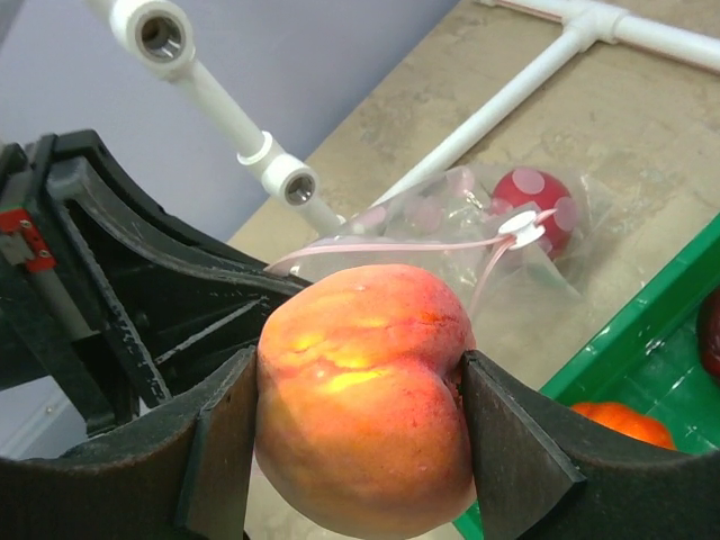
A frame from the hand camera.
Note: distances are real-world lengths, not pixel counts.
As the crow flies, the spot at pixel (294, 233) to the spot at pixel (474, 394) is 0.48 m.
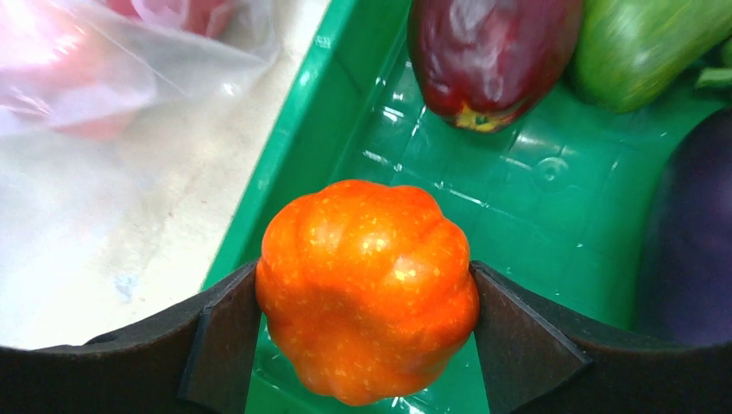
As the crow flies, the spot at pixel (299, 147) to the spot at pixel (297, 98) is 0.02 m.
